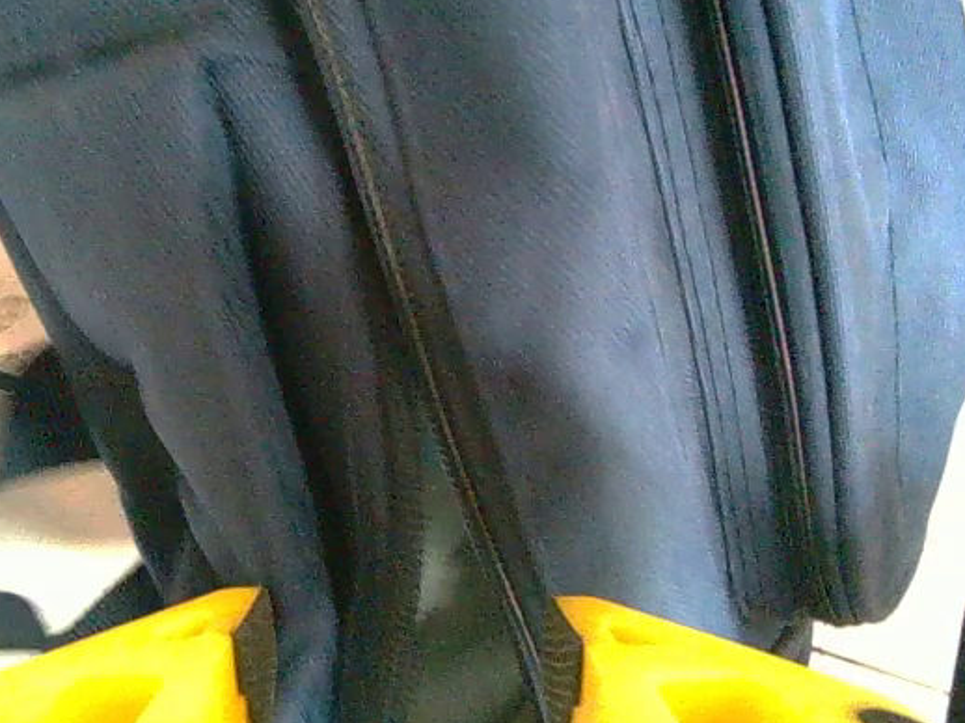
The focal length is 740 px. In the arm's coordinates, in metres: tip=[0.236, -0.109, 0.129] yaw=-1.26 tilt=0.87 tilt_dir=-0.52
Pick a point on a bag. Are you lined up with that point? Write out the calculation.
Bag: pixel (192, 107)
Where the gripper would land if lowered vertically: (395, 625)
Error right in the picture ≈ -0.030 m
Error up in the picture ≈ 0.061 m
Picture right, in the arm's axes = (cos(yaw), sin(yaw)) = (cos(-1.26), sin(-1.26)) = (0.306, -0.952)
Picture up, in the arm's axes = (-sin(yaw), cos(yaw)) = (0.952, 0.306)
Move = error right × picture right + error up × picture up = -0.030 × (0.306, -0.952) + 0.061 × (0.952, 0.306) = (0.049, 0.047) m
Target = tip + move = (0.236, -0.109) + (0.049, 0.047) = (0.285, -0.062) m
Length of the move = √(0.049² + 0.047²) = 0.068 m
Lined up (within 0.02 m)? 0.068 ≥ 0.02, so no
